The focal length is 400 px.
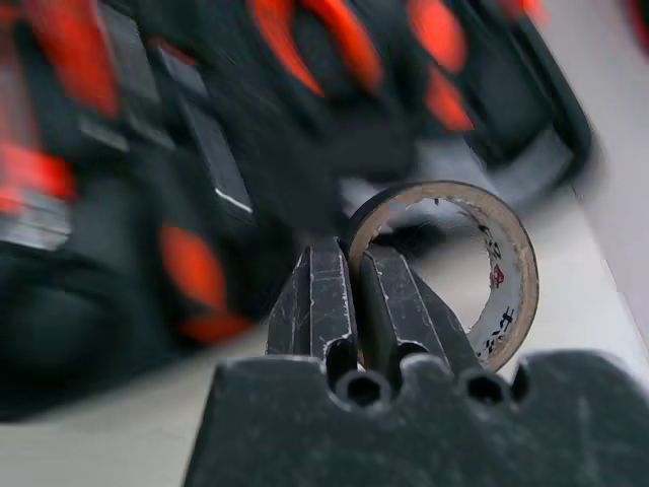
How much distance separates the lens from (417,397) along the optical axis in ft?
0.16

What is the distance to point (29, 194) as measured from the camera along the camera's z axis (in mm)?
171

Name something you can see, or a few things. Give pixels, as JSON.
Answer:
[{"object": "small black tape roll", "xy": [478, 263]}]

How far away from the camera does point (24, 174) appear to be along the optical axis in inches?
6.80

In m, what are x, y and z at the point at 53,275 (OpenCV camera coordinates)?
(-0.113, 0.015, 0.166)

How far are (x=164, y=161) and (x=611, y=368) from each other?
0.17 meters

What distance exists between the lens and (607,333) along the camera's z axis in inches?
7.32

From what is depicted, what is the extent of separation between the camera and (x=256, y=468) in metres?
0.04

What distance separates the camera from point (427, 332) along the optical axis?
6.4 cm

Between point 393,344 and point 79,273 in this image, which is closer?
point 393,344

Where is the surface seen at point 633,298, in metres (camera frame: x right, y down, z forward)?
(0.151, 0.028, 0.191)

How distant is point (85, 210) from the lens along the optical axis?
172mm

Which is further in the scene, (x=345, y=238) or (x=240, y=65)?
(x=240, y=65)

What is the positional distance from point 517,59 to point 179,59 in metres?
0.17

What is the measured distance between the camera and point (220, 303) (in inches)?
6.46

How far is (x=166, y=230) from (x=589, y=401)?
158 mm

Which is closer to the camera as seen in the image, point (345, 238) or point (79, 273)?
point (345, 238)

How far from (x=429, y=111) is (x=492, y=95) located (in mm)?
34
